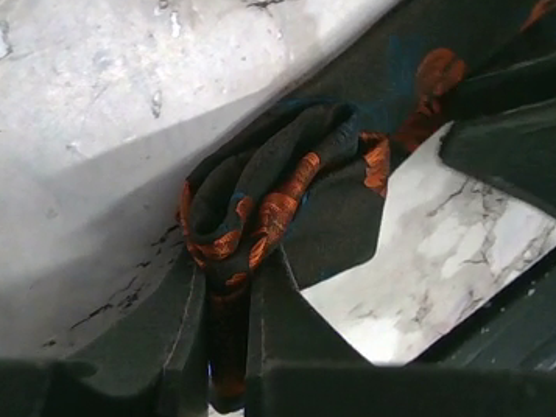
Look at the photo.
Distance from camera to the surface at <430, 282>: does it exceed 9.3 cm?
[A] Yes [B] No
[A]
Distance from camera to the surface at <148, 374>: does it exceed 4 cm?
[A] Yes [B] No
[A]
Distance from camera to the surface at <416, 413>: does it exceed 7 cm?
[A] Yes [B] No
[B]
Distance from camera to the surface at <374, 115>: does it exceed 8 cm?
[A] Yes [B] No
[A]
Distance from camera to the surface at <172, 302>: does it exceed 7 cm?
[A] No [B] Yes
[B]
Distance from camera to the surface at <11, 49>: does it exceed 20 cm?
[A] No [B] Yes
[A]
